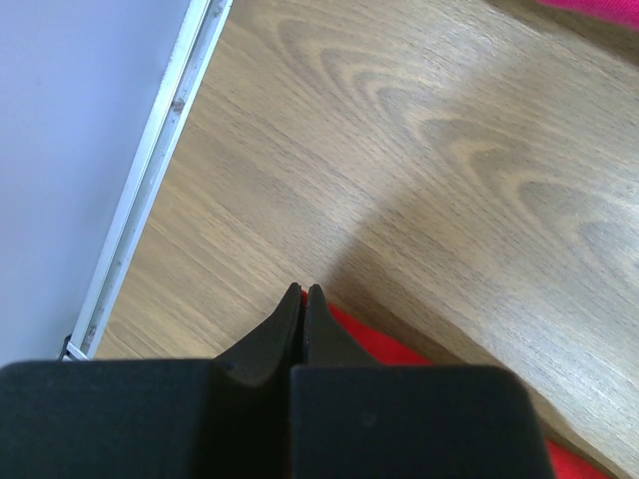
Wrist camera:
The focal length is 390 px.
Depth estimate for the surface at x=496, y=332, please.
(A) 9 centimeters
(B) 17 centimeters
-> (B)
What is the direct line distance between the surface at x=151, y=86 and the surface at x=496, y=43?
(A) 17 centimeters
(B) 5 centimeters
(C) 11 centimeters
(D) 7 centimeters
-> (A)
Depth estimate for the surface at x=583, y=422, please.
(A) 5 centimeters
(B) 17 centimeters
(C) 31 centimeters
(D) 9 centimeters
-> (B)
Camera distance of the surface at x=374, y=82?
(A) 34 centimeters
(B) 16 centimeters
-> (B)
